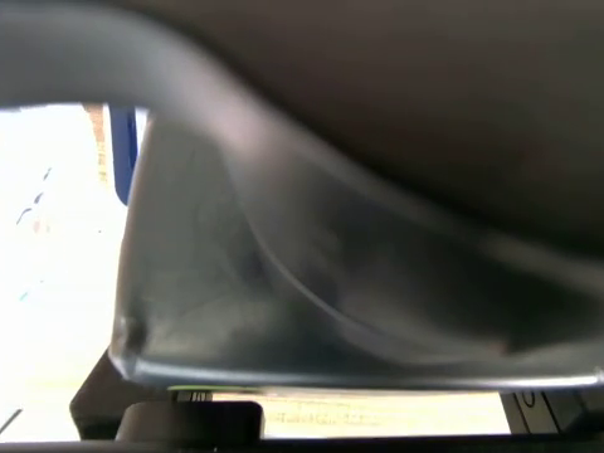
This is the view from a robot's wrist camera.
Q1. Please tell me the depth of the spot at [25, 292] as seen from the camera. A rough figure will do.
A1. Approximately 0.23 m.

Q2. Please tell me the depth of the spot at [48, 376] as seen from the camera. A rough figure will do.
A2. Approximately 0.23 m.

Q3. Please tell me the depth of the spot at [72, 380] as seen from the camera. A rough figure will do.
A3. Approximately 0.23 m.

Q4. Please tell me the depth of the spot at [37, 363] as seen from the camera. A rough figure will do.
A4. Approximately 0.23 m.

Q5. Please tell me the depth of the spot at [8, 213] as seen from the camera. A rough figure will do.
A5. Approximately 0.22 m.

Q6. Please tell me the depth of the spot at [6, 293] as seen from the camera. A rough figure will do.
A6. Approximately 0.23 m.

